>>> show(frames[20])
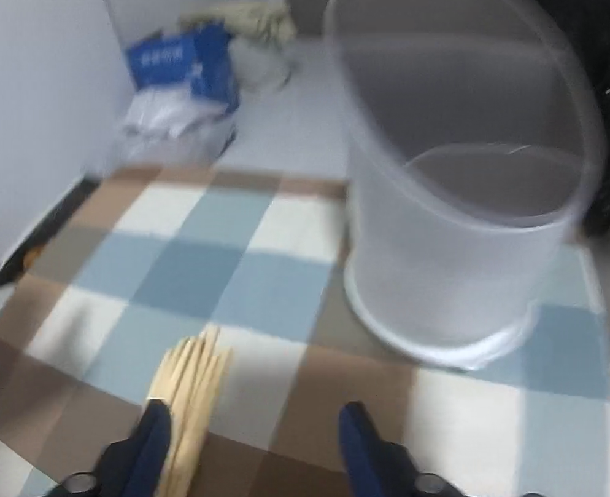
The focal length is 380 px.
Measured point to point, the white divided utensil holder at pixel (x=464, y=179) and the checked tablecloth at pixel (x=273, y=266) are 0.149m apart.
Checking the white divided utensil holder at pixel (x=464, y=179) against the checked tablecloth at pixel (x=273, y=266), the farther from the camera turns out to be the checked tablecloth.
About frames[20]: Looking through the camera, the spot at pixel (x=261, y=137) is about 1.261m away.
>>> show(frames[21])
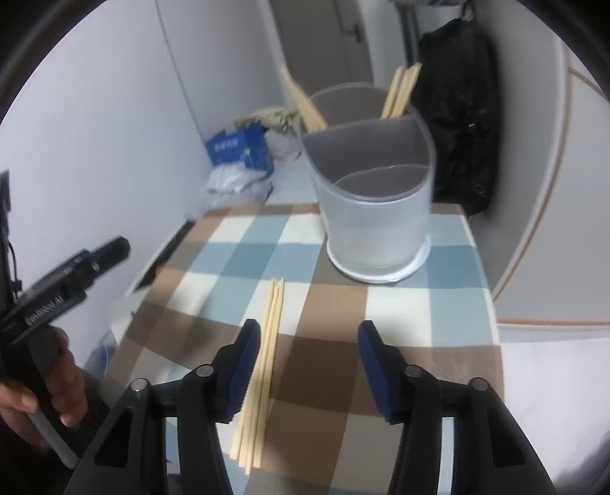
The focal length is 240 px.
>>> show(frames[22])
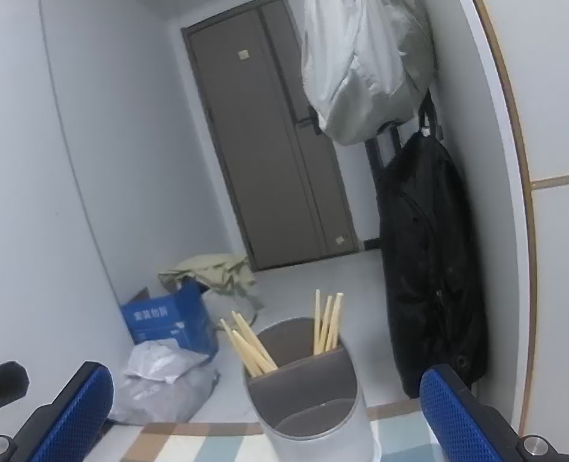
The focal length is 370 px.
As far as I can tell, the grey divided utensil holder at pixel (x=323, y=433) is 0.297m from the camera.
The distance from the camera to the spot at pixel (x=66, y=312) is 1.183m.
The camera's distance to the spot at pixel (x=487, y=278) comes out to 0.497m.
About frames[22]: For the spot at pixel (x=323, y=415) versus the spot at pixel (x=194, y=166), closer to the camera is the spot at pixel (x=323, y=415).
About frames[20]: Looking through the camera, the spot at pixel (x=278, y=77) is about 1.542m away.
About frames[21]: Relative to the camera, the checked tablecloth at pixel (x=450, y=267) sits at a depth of 0.220m.
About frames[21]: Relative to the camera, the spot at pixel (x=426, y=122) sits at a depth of 0.358m.
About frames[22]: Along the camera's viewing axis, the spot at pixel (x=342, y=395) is 0.331m out.
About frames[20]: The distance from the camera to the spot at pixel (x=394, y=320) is 0.181m.
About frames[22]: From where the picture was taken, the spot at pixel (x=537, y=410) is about 0.380m away.
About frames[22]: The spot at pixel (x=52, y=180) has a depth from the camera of 1.259m.
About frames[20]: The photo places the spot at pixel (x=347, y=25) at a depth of 0.132m.
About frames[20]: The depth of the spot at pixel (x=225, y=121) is 1.201m.
